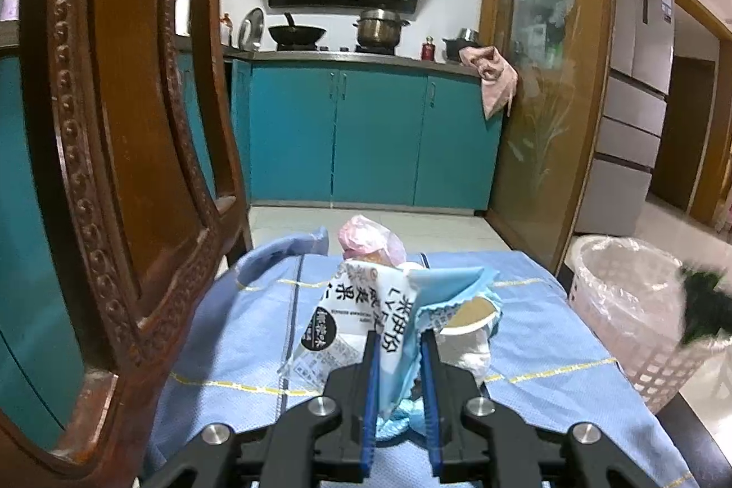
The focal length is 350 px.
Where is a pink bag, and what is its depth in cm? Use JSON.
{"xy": [365, 236], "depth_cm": 39.5}
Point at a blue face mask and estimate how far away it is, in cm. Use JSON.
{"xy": [457, 287], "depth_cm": 12.1}
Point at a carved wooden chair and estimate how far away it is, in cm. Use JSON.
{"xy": [120, 147], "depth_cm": 15.4}
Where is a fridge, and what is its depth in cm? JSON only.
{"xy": [637, 79], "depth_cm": 142.1}
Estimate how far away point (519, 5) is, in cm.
140.6
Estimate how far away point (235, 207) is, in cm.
36.1
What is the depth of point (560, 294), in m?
0.417
